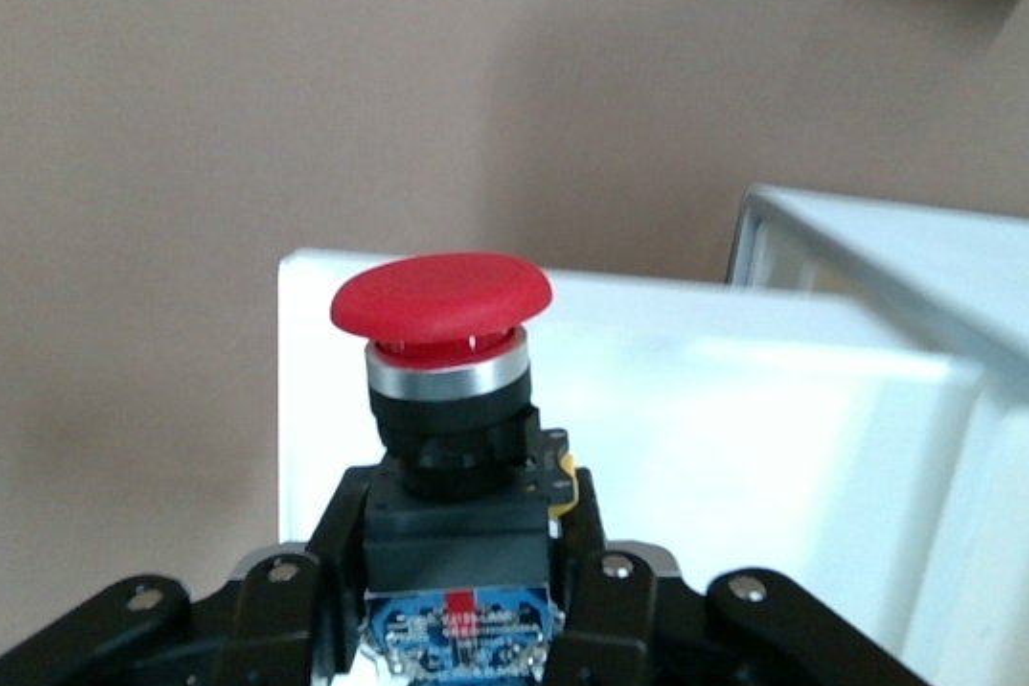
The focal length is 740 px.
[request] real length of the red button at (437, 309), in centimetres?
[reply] 3.9 cm
